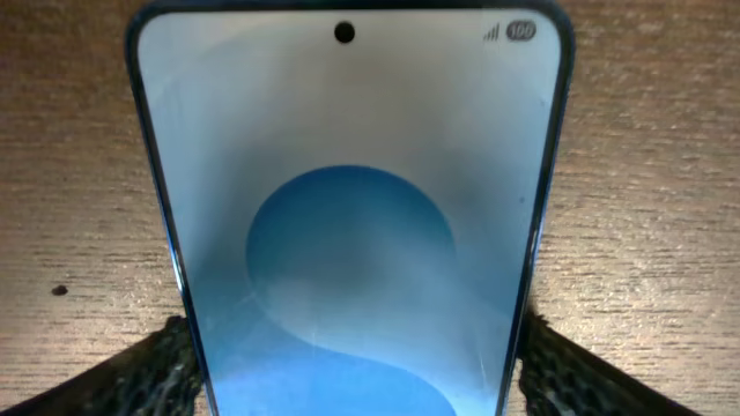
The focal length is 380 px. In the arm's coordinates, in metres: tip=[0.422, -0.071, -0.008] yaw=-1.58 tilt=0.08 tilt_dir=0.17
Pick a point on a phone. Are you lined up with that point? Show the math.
Phone: pixel (350, 119)
Where the gripper would land: (366, 341)
Gap right in the picture: about -0.004 m
Gap up in the picture: about 0.056 m
Picture right, in the arm's axes = (cos(yaw), sin(yaw)) = (cos(-1.58), sin(-1.58)) = (-0.009, -1.000)
Picture up, in the arm's axes = (-sin(yaw), cos(yaw)) = (1.000, -0.009)
Move = gap right * picture right + gap up * picture up = -0.004 * (-0.009, -1.000) + 0.056 * (1.000, -0.009) = (0.056, 0.003) m
New position = tip + move = (0.422, -0.071) + (0.056, 0.003) = (0.478, -0.068) m
Distance to move = sqrt(0.056^2 + 0.003^2) = 0.056 m
Lined up (within 0.02 m)? 0.056 >= 0.02, so no
